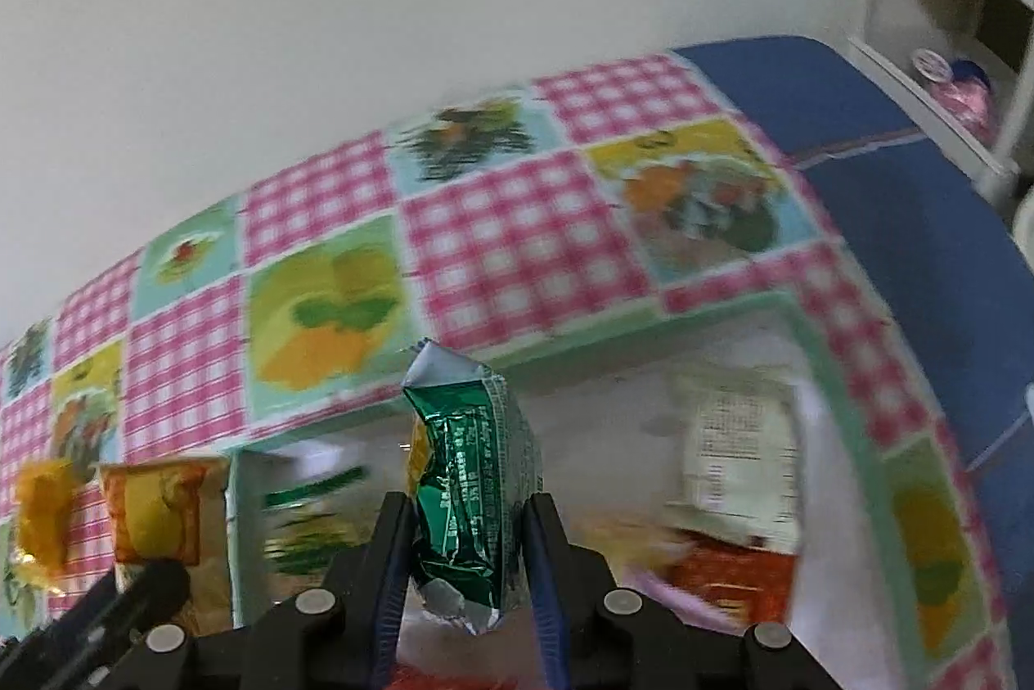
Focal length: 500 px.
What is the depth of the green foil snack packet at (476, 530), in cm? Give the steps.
True size ≈ 6.4 cm
Endpoints: (467, 358), (482, 630)
Size in pixels = sqrt((482 - 467)^2 + (630 - 358)^2) = 272 px
Depth = focal length * true size / size in pixels = 500 * 6.4 / 272 = 11.8 cm
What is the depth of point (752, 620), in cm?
16.2
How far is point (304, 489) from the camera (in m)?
0.237
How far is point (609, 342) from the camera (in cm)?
22.3
